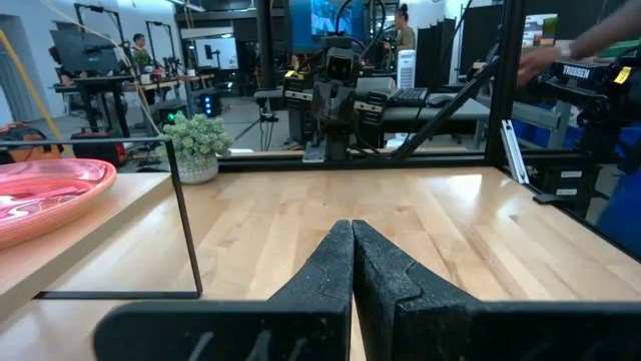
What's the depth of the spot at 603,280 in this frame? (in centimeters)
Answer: Approximately 36.4 centimeters
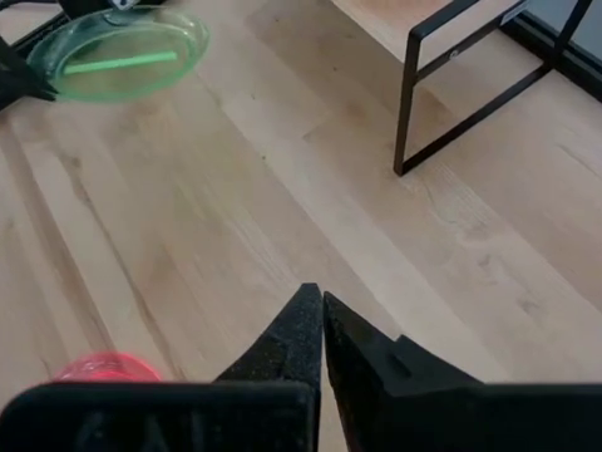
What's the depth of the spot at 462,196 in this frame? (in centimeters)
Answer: Approximately 40.5 centimeters
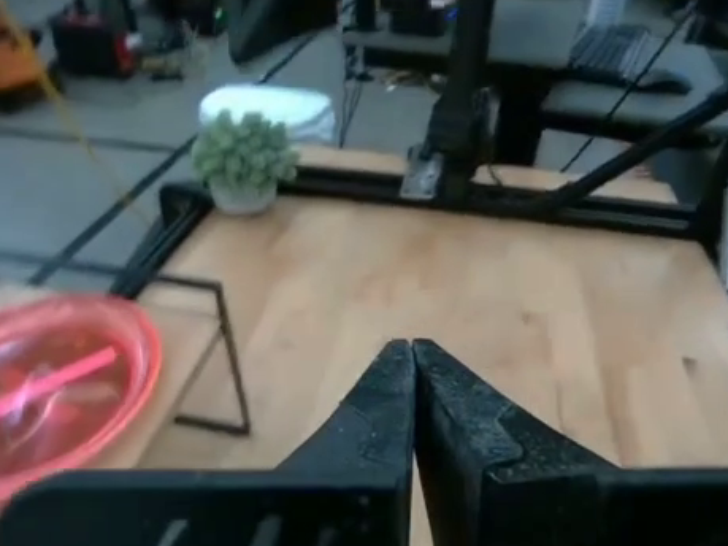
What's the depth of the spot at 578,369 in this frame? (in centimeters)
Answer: Approximately 54.2 centimeters
